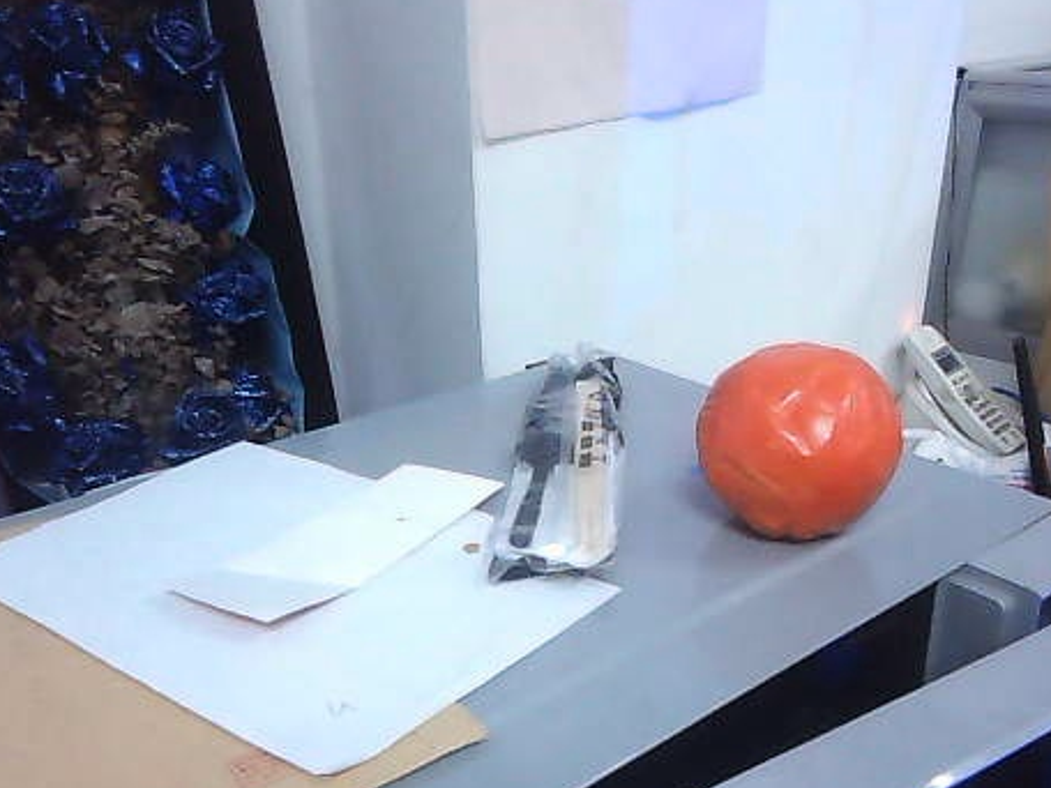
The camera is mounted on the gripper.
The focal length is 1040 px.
How wide does the hand have to open to take the orange near x=800, y=436? -> 7.5 centimetres
Give me the range from the camera to the orange near x=800, y=436. -> 37.2 centimetres
Please compare the wrapped packet near x=561, y=461 and the brown sheet near x=24, y=761 and say which is nearer to the camera. -> the brown sheet
Distance from the wrapped packet near x=561, y=461 to the orange near x=800, y=436? -> 11.7 centimetres
